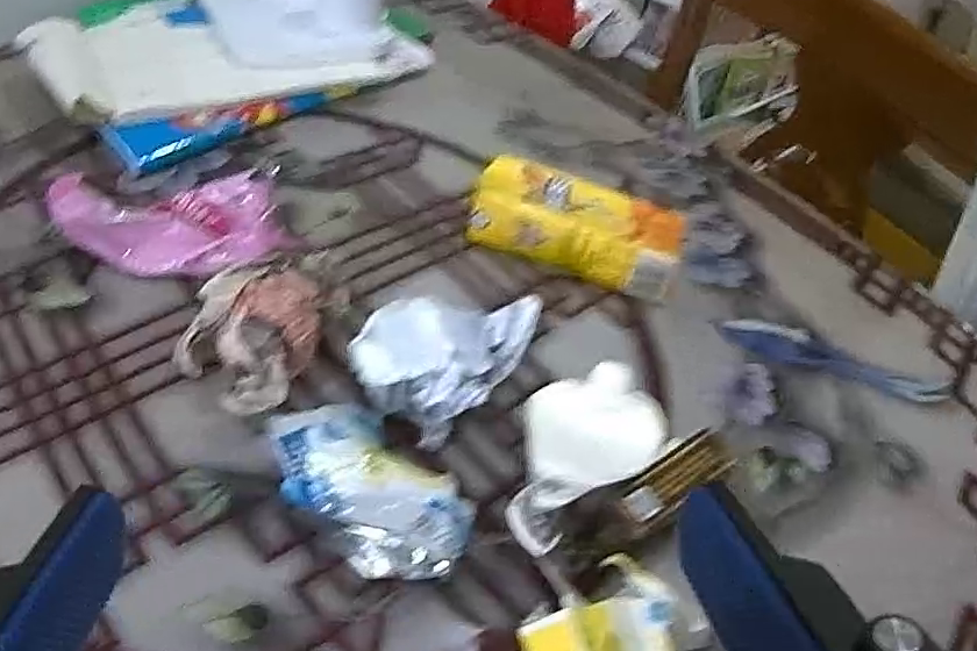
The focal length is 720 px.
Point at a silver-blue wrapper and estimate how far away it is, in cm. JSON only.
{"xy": [376, 493], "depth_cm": 27.3}
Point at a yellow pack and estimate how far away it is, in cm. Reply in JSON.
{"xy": [573, 226], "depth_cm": 42.4}
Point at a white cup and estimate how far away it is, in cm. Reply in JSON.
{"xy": [597, 435], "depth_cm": 25.0}
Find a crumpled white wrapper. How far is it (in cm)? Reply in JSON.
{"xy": [446, 353], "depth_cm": 31.0}
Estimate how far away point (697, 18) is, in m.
0.64
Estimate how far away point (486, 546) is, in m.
0.30
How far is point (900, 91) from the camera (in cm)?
51.4
